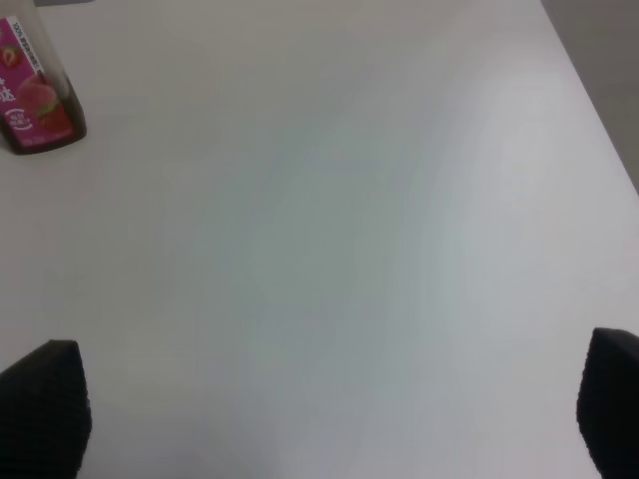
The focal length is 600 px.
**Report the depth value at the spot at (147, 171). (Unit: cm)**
45.2

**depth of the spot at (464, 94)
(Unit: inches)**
19.4

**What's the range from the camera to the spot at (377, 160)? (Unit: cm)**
45.1

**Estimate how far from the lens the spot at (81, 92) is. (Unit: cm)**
50.9

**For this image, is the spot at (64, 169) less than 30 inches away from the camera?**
Yes

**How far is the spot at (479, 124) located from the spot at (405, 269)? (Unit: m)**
0.152

